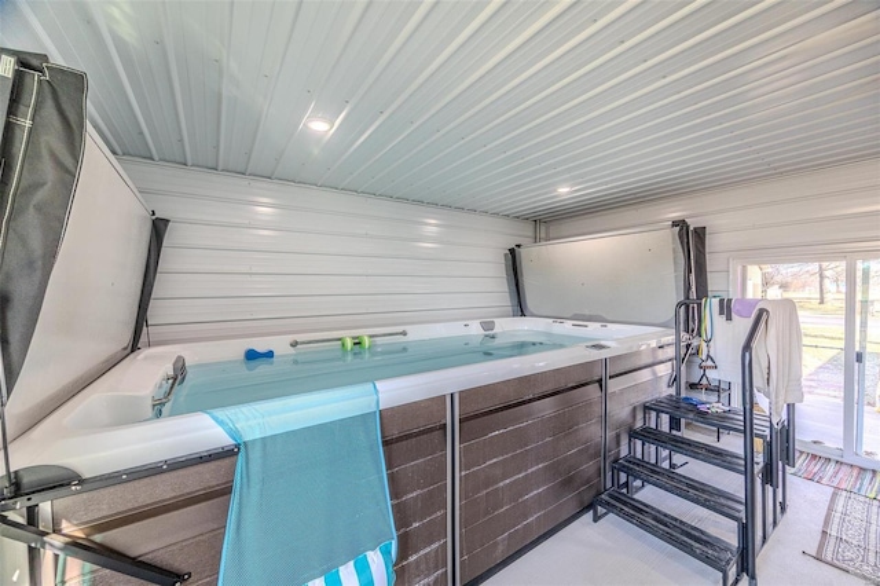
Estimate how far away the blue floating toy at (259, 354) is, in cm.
279.2
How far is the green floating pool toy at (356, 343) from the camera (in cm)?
325.8
